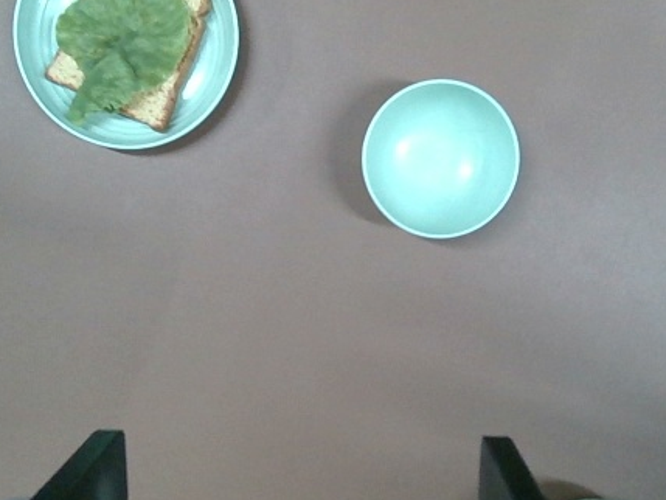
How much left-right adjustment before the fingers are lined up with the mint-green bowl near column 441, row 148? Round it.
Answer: 10 cm right, more or less.
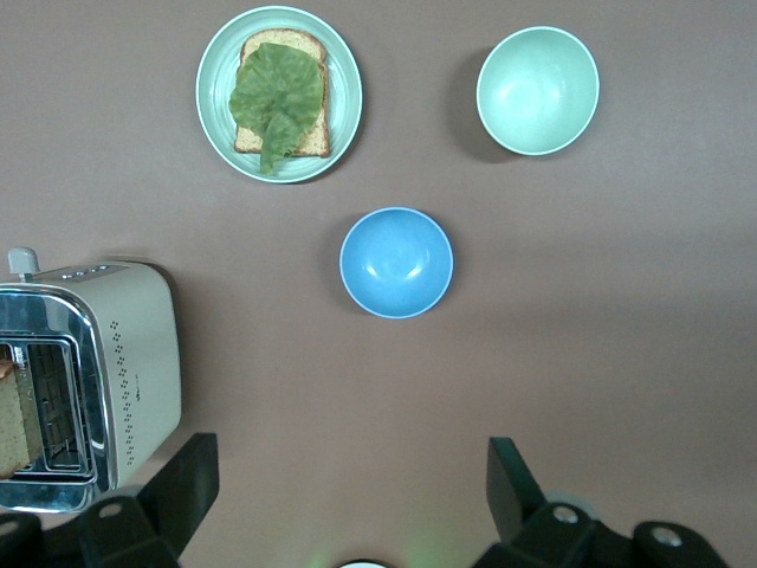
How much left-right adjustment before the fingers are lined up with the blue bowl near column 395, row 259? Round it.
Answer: 3 cm right, more or less.
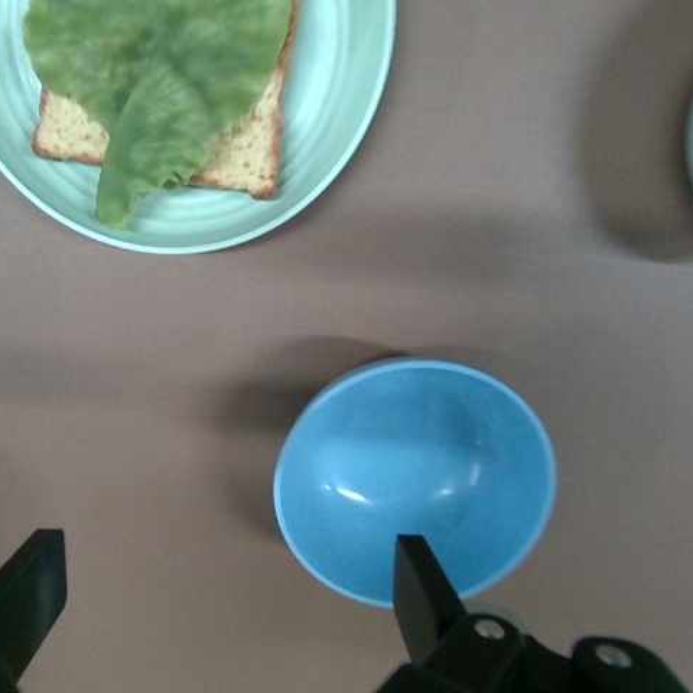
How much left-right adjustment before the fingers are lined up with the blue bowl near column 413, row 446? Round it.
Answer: 9 cm right, more or less.
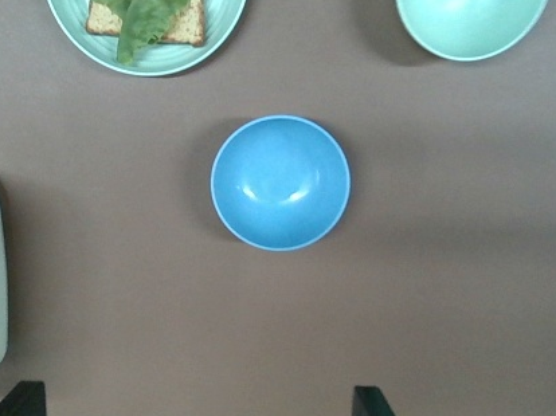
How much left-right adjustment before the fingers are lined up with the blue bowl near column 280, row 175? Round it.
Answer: 6 cm right, more or less.
